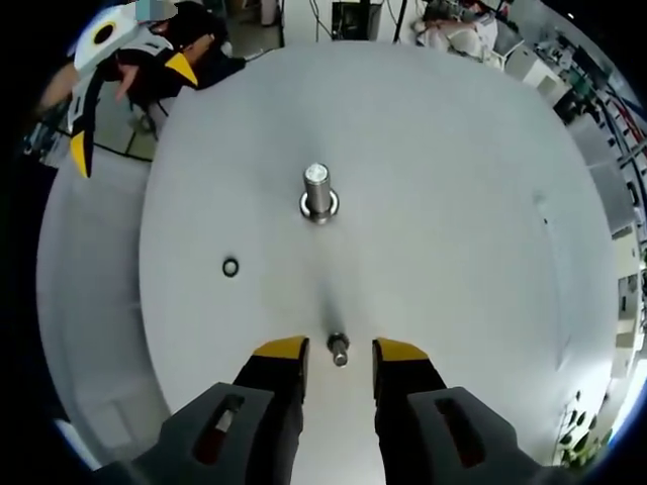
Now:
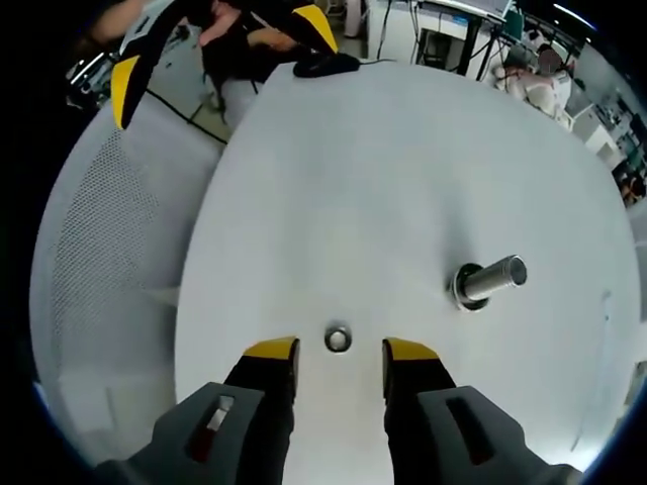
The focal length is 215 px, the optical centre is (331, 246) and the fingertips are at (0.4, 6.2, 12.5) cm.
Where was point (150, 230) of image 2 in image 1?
[108, 248]
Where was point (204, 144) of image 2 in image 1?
[136, 170]
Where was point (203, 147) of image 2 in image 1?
[135, 171]
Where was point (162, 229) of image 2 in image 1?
[116, 244]
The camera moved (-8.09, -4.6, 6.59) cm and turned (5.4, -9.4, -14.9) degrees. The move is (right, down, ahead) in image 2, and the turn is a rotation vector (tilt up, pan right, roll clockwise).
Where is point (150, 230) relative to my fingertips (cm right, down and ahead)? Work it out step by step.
Same point in image 1: (108, 248)
Lens distortion: too large to triangulate
Depth ≈ 16.1 cm
Right of the camera ≈ -18.6 cm
Down from the camera ≈ -1.6 cm
Offset = (right, down, depth) − fingertips = (-18.6, -1.6, 16.1) − (0.4, 6.2, 12.5) = (-19.0, -7.8, 3.6) cm
Between the fingers? no
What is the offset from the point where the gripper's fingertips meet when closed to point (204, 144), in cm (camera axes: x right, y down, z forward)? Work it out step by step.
Same point in image 1: (136, 170)
Lens distortion: too large to triangulate
Depth ≈ 19.9 cm
Right of the camera ≈ -14.9 cm
Down from the camera ≈ -12.0 cm
Offset = (right, down, depth) − fingertips = (-14.9, -12.0, 19.9) − (0.4, 6.2, 12.5) = (-15.3, -18.2, 7.4) cm
Between the fingers? no
